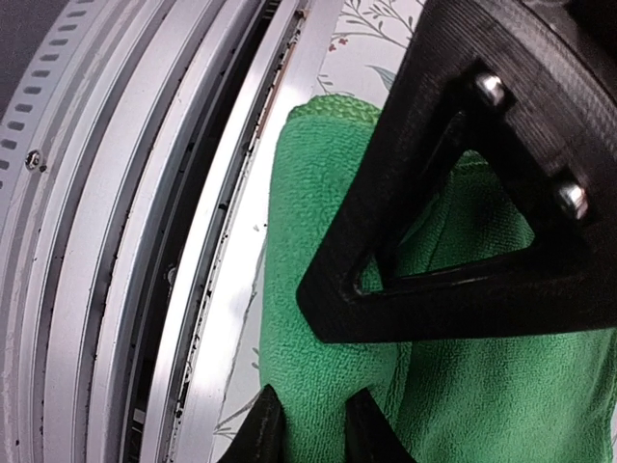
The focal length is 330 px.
Compute the depth of the point at (x=193, y=389) in camera coordinates.
[a] 114 millimeters
[b] 182 millimeters

a

how far apart the point at (x=361, y=302) and the point at (x=63, y=159)
[a] 336 millimeters
[b] 221 millimeters
[c] 145 millimeters

c

Camera distance of the point at (x=57, y=74)?
[a] 235 millimeters
[b] 432 millimeters
[c] 128 millimeters

c

Depth to the point at (x=302, y=58), please.
[a] 60 millimeters
[b] 133 millimeters

b

What's the depth of the point at (x=40, y=244) in this frame?
[a] 385 millimeters
[b] 212 millimeters
[c] 117 millimeters

c

i need the depth for the point at (x=361, y=302)
[a] 72 millimeters
[b] 108 millimeters
[c] 48 millimeters

a

